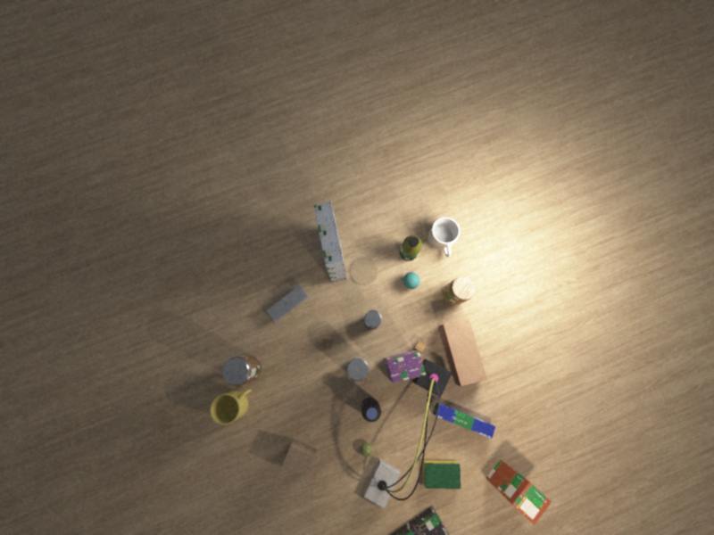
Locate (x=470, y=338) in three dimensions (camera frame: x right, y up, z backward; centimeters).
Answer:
(35.1, -21.9, -120.0)

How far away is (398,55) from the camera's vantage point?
148.9 cm

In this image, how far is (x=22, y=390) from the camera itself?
1.24 m

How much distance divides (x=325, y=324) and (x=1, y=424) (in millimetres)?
1056

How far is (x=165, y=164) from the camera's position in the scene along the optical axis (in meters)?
1.40

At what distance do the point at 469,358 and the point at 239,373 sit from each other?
2.238 feet

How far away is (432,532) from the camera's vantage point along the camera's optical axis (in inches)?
44.03

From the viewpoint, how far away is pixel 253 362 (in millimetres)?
1179

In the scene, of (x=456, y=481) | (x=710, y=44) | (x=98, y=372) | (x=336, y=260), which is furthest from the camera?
(x=710, y=44)

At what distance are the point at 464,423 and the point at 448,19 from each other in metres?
1.49

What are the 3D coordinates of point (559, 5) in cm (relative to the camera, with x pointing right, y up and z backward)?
(79.9, 103.5, -153.5)

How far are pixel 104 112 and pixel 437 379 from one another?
1.51 meters

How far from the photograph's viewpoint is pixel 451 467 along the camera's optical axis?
116.0 centimetres

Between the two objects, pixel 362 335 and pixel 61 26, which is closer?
pixel 362 335

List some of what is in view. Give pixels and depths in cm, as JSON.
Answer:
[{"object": "bottle", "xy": [370, 409], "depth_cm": 109.6}, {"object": "sponge", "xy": [442, 474], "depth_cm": 115.6}, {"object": "can", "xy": [372, 319], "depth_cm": 114.9}, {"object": "box", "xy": [404, 366], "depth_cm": 110.0}]

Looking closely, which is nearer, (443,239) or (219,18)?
(443,239)

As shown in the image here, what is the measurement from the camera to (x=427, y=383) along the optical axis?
1.18m

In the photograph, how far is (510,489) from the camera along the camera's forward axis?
103.7 centimetres
